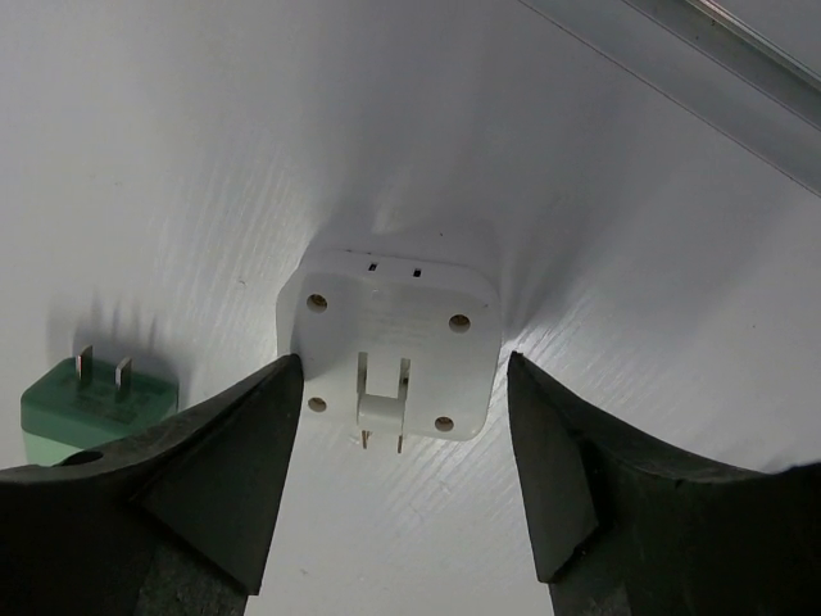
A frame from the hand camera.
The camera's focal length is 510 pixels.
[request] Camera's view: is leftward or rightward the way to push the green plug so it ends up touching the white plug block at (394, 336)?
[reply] rightward
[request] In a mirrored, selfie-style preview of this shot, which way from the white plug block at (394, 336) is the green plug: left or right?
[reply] right
